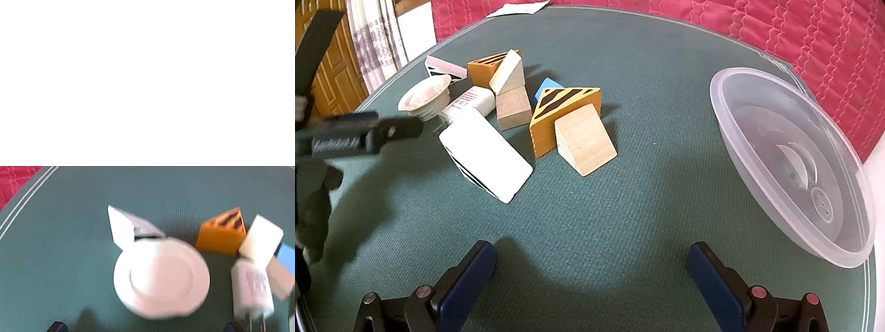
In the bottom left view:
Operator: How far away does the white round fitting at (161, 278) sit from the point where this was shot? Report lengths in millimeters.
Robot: About 128 millimeters.
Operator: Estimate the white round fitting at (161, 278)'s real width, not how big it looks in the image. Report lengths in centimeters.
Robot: About 6.6 centimeters.
